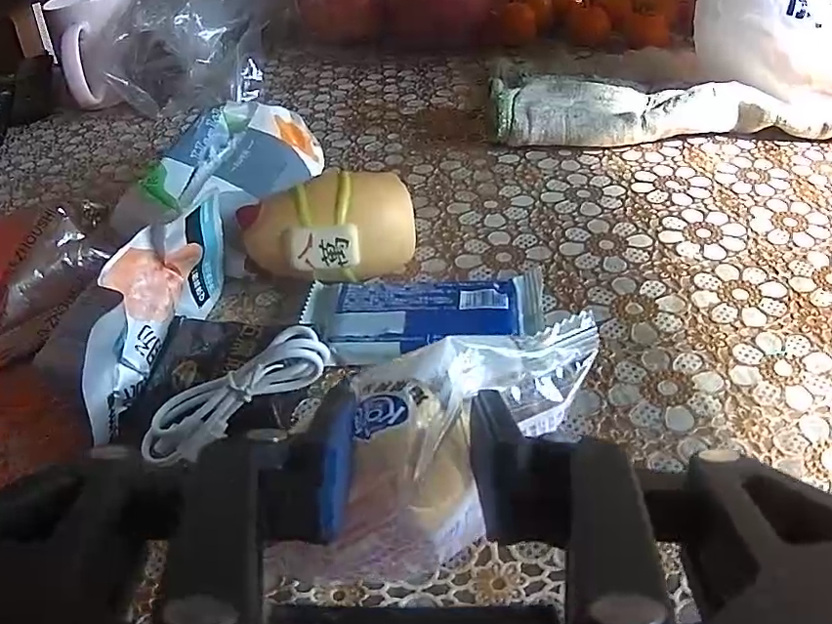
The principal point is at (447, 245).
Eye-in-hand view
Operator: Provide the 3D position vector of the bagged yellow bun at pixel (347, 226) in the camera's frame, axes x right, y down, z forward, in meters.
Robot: [-0.029, -0.004, 0.301]
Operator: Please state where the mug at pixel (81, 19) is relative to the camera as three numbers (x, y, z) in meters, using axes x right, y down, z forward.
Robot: [-0.263, -0.169, 0.510]
